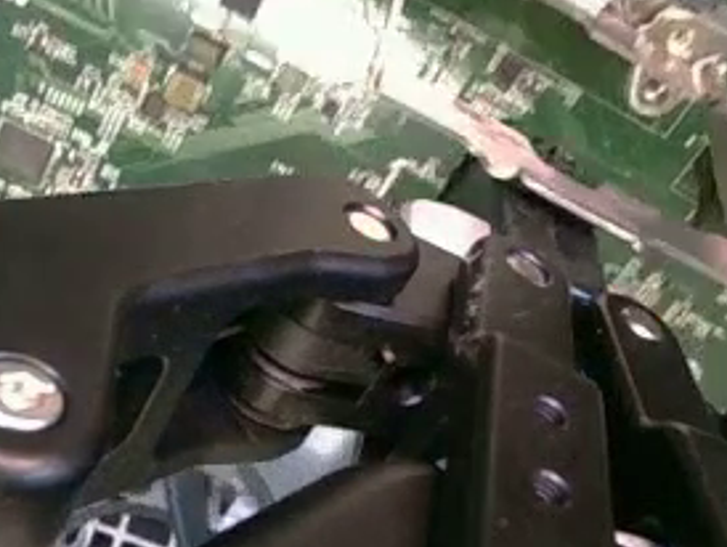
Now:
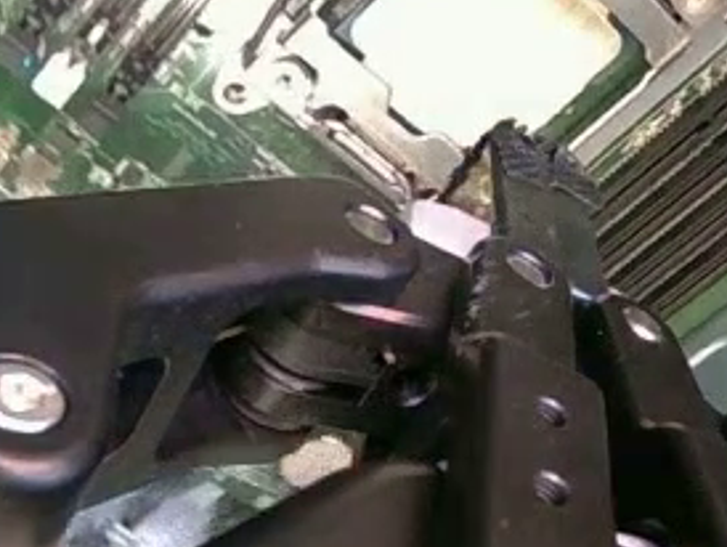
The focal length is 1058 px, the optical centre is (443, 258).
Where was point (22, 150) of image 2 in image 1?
[164, 74]
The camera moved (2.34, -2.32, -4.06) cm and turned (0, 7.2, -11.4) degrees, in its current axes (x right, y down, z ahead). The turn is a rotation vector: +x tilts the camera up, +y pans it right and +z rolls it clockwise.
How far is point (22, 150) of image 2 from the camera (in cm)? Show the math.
Match in image 1: (164, 74)
Lens distortion: small
With the camera's turn undone = (164, 74) rotated by (0, -7.2, 11.4) degrees = (62, -1)
Disparity in y = -1 - 150 = -151 px
Pixels from centre = -1 - 258 = -259 px
Depth = (focal length · move down - pixels from centre · move ahead) / disparity = (1058 · (-2.32) - (-259) · (-4.06)) / (-151) = (-2454.56 - 1051.54) / (-151) = -3506.1 / (-151) = 23.2 cm
